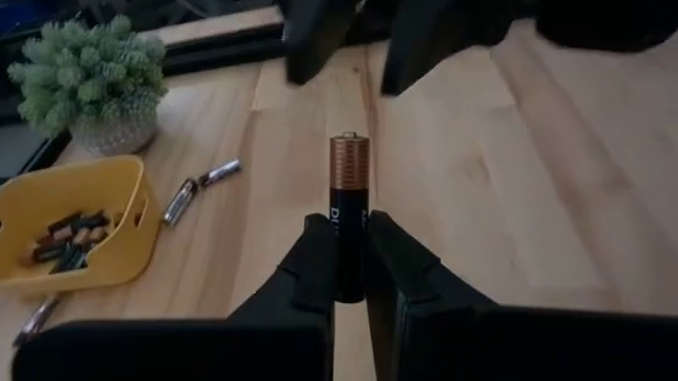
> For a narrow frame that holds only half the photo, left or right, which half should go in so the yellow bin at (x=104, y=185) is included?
Left
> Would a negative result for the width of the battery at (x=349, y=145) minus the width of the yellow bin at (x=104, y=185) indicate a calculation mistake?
No
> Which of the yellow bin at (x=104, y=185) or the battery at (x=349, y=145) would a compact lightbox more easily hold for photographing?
The battery
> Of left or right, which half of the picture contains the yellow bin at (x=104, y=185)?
Left
